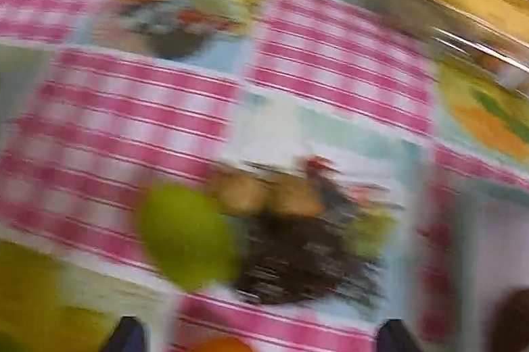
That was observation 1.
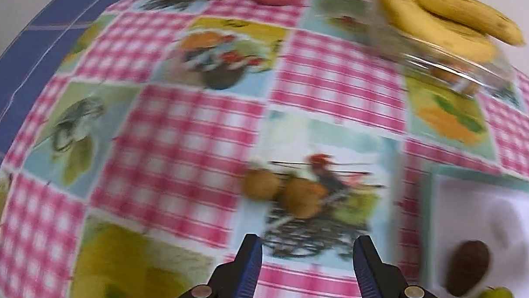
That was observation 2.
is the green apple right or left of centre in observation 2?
right
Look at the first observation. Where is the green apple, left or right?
left
